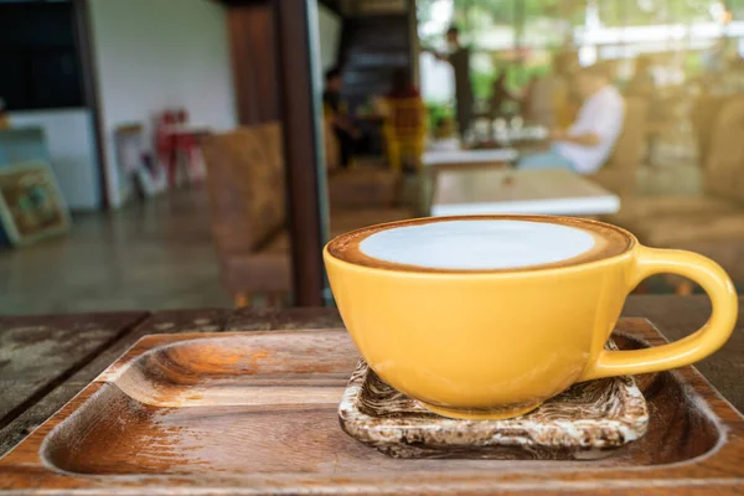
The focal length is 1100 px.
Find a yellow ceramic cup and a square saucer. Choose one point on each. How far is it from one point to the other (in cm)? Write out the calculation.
Yellow ceramic cup: pixel (513, 327), depth ≈ 36.3 cm
Square saucer: pixel (507, 438), depth ≈ 37.7 cm
Gap across the image ≈ 3.9 cm
Depth gap = 37.7 − 36.3 = 1.4 cm
Straight-line distance = √(gap across the image² + depth gap²) = √(3.9² + 1.4²) = 4.1 cm
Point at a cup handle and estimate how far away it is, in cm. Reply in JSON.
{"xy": [686, 344], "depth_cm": 39.1}
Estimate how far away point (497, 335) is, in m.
0.36
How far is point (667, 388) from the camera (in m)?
0.43
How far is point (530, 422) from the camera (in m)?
0.38
